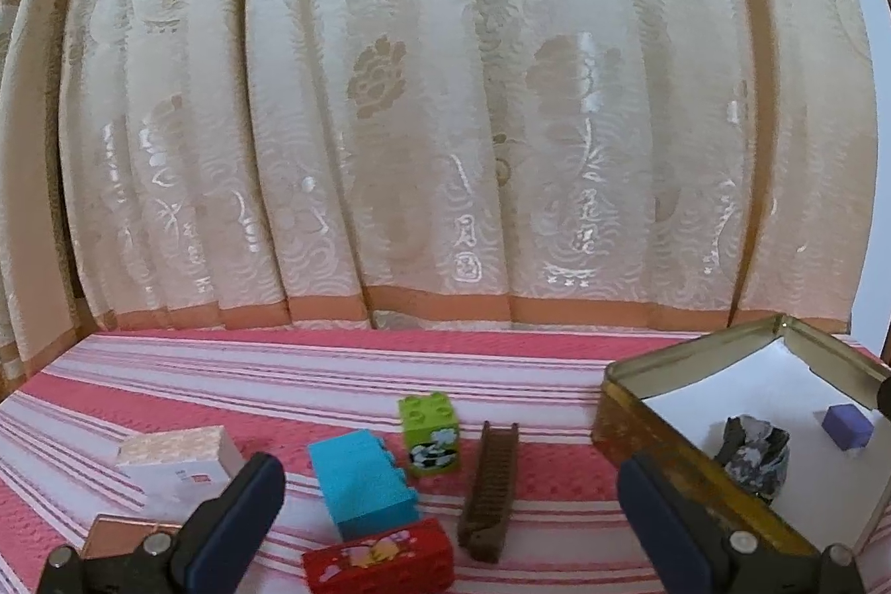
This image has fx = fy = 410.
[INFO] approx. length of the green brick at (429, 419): 47 mm
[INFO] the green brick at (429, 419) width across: 31 mm
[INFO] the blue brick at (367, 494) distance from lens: 181 mm
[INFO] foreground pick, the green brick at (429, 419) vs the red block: the red block
